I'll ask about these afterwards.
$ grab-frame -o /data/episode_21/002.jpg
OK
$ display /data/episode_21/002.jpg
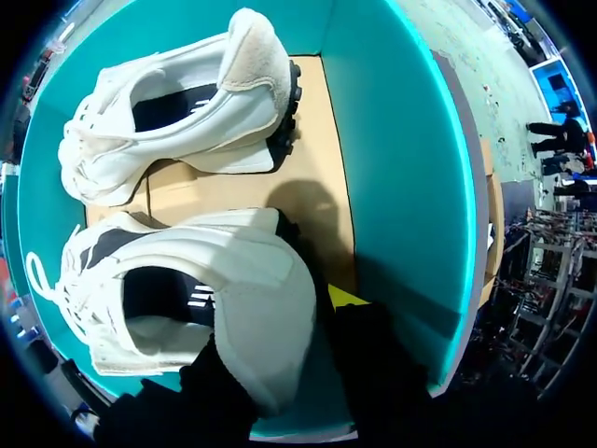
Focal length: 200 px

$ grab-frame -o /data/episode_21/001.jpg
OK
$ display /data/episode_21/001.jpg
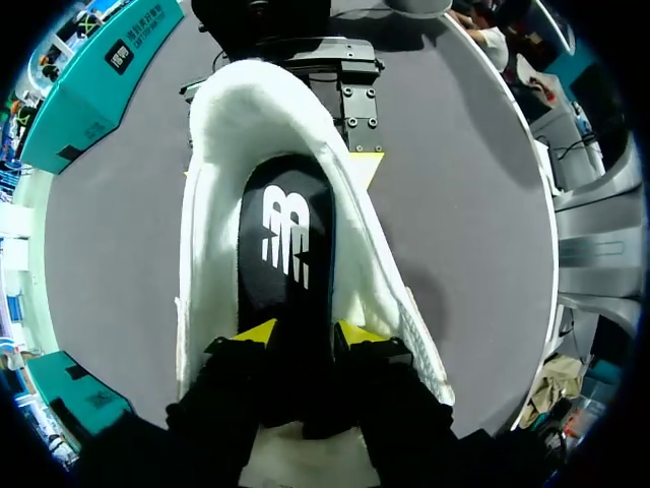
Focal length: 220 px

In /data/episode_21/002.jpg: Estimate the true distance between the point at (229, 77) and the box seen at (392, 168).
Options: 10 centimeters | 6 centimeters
10 centimeters
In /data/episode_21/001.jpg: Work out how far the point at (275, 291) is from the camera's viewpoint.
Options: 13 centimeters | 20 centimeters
13 centimeters
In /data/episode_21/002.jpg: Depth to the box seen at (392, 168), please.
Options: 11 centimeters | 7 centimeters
11 centimeters
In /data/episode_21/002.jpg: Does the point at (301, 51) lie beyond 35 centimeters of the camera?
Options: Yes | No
No
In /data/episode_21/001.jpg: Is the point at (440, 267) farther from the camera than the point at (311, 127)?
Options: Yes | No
Yes
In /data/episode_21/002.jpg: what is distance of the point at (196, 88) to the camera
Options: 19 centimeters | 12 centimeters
12 centimeters
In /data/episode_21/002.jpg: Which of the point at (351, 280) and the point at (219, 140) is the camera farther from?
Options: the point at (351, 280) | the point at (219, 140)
the point at (351, 280)
